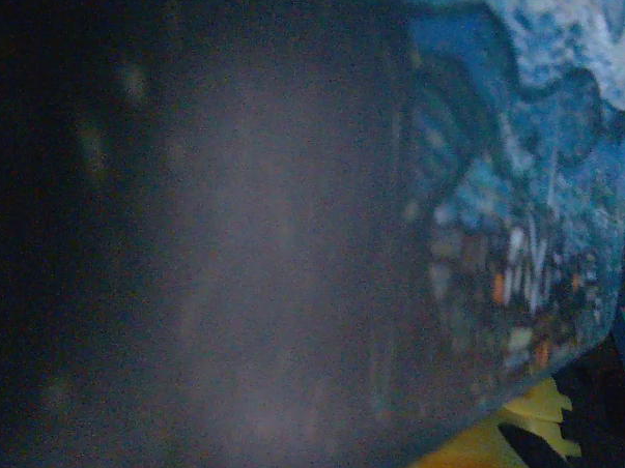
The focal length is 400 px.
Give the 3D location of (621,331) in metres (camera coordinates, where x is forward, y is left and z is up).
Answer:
(0.125, -0.095, -0.030)

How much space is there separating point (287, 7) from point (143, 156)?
0.02m

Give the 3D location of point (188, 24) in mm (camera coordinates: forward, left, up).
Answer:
(29, 9, 15)

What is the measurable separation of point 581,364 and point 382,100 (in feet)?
0.39

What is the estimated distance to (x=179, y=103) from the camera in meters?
0.03

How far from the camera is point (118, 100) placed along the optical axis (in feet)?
0.09

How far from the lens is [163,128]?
28 millimetres

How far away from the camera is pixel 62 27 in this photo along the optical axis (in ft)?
0.08

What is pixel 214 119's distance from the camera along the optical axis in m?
0.03

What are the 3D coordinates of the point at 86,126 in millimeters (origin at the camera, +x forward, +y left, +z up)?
(25, 15, 7)

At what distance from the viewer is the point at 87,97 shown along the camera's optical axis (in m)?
0.03

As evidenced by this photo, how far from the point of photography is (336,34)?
3.6cm

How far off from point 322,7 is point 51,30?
0.02m

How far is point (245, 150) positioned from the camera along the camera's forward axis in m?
0.03

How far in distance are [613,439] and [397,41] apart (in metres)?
0.12

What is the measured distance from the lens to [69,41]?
25mm

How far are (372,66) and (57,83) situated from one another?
27 mm
